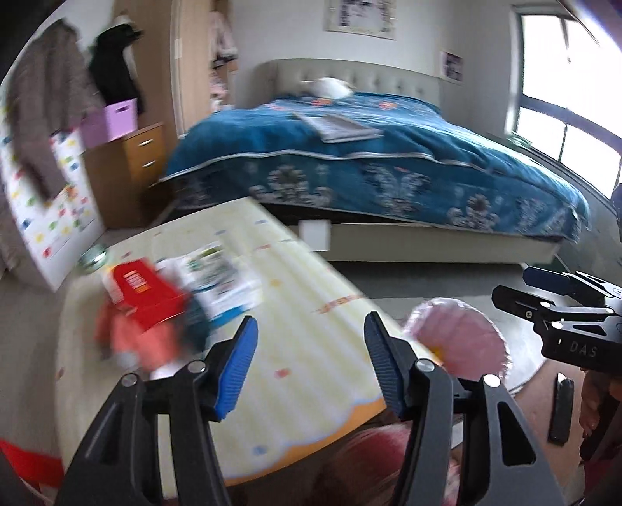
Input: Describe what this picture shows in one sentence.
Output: A black gripper reaches over a pale yellow table with a small pile of items on it, in a bedroom with a bed covered in blue patterned bedding beside a window.
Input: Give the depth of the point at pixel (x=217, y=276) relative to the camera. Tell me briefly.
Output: I'd say 26.4 centimeters.
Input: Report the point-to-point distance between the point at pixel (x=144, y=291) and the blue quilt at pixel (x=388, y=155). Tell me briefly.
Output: About 57.3 centimeters.
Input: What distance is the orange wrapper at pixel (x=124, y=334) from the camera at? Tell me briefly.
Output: Its depth is about 17.3 centimeters.
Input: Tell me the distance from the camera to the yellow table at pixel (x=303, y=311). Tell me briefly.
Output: Its depth is about 27.3 centimeters.
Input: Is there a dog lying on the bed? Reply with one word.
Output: No
